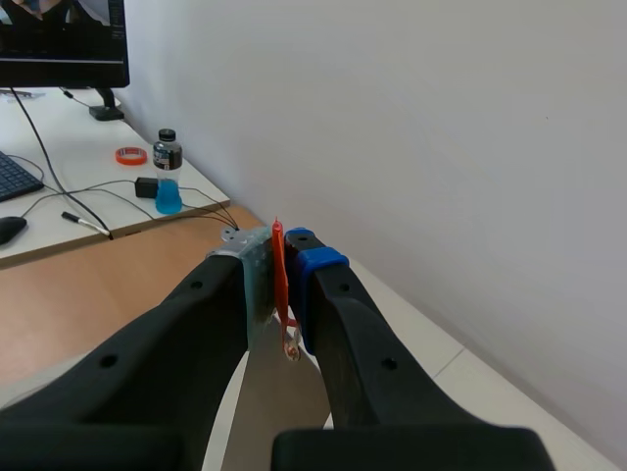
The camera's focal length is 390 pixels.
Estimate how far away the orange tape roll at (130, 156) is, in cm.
114.6
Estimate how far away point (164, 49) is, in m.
1.178
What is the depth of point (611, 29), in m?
0.451
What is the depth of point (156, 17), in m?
1.155
